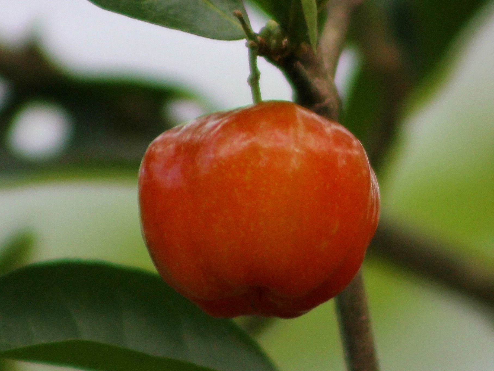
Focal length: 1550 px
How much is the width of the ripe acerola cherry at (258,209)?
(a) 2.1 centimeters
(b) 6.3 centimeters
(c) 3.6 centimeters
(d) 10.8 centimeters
a
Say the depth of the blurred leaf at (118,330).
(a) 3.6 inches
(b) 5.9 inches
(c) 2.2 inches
b
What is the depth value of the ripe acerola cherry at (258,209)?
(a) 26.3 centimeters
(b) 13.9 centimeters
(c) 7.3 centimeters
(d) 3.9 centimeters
b
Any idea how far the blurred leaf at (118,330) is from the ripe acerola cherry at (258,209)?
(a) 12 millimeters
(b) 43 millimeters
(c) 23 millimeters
c
